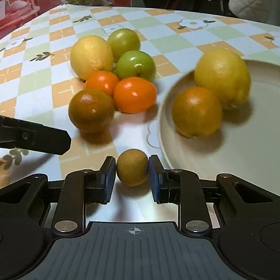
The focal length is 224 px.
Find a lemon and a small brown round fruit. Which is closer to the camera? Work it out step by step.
Lemon: pixel (91, 56), depth ≈ 25.2 cm
Small brown round fruit: pixel (132, 167), depth ≈ 13.6 cm
Compare the depths: 13.6 < 25.2
Answer: small brown round fruit
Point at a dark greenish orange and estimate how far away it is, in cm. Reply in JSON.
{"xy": [91, 110], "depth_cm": 19.8}
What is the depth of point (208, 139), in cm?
19.0
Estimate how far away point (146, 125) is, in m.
0.221
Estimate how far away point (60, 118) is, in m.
0.244
